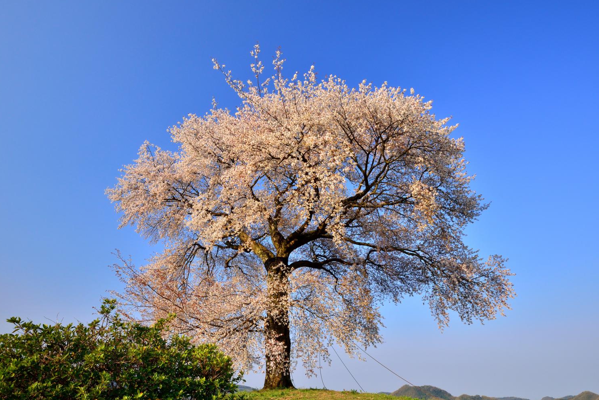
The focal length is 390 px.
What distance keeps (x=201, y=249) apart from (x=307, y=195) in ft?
27.1

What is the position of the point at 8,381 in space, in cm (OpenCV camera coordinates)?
(-446, 278, 604)

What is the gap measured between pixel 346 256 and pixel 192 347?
10.4m

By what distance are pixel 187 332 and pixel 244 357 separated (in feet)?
7.83

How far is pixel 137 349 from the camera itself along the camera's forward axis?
6899 mm

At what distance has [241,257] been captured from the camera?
21.0 metres

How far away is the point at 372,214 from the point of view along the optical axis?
54.5 feet

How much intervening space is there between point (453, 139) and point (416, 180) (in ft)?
10.1

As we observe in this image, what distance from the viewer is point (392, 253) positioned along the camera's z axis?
17.3 m

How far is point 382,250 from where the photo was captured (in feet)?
55.4

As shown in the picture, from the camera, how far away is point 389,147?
15.3 m

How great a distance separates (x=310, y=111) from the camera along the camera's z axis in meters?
16.0

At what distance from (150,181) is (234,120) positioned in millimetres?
5626

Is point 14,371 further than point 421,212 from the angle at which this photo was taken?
No

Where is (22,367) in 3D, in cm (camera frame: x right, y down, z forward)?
(-434, 261, 617)

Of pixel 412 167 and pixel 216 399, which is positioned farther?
pixel 412 167

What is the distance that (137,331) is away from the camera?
763cm

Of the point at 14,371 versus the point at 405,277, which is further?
the point at 405,277

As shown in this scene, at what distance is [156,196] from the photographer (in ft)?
64.6

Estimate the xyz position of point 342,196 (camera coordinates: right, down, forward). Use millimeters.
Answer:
(1665, -143, 15400)

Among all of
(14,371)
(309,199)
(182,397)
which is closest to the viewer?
(14,371)

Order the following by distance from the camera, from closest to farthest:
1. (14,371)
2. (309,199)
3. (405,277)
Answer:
(14,371) → (309,199) → (405,277)

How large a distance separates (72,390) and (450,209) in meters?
14.8
